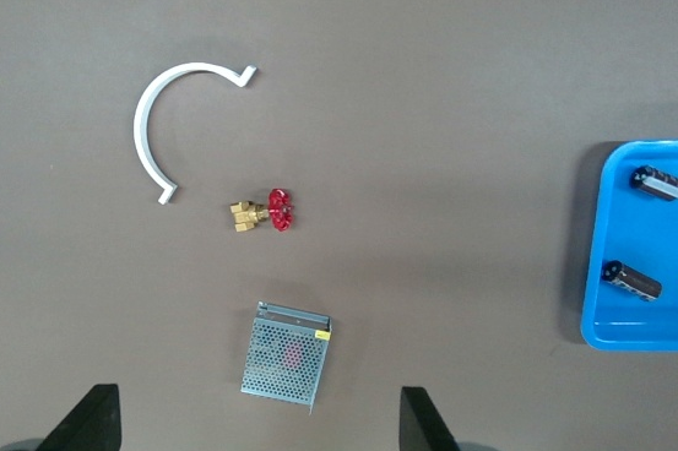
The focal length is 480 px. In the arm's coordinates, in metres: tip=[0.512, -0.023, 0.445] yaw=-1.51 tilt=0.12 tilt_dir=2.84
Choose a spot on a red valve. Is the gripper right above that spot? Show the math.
Red valve: pixel (281, 216)
Spot straight below the gripper: (296, 212)
Offset right in the picture ~ -0.017 m
Offset up in the picture ~ 0.002 m
Picture right, in the arm's axes = (cos(yaw), sin(yaw)) = (cos(-1.51), sin(-1.51)) = (0.061, -0.998)
Picture up, in the arm's axes = (-sin(yaw), cos(yaw)) = (0.998, 0.061)
Move = offset right * picture right + offset up * picture up = -0.017 * (0.061, -0.998) + 0.002 * (0.998, 0.061) = (0.001, 0.017) m
Goal = tip + move = (0.512, -0.023) + (0.001, 0.017) = (0.513, -0.006) m
Length of the move = sqrt(0.001**2 + 0.017**2) = 0.017 m
Lined up (within 0.02 m)? 0.017 < 0.02, so yes
